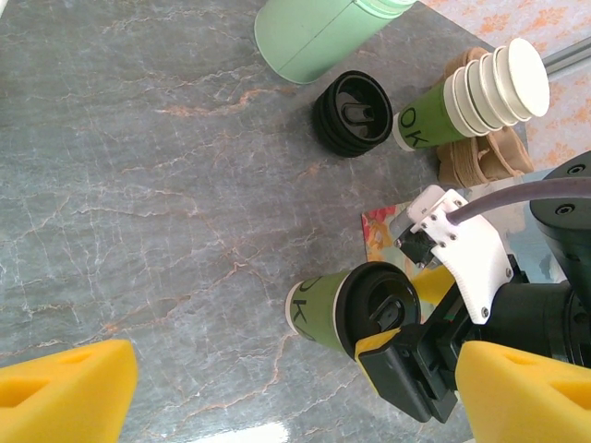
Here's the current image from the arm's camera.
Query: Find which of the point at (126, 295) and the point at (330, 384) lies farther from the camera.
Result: the point at (330, 384)
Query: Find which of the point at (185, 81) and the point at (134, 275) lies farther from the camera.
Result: the point at (185, 81)
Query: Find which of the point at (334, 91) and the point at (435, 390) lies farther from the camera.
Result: the point at (334, 91)
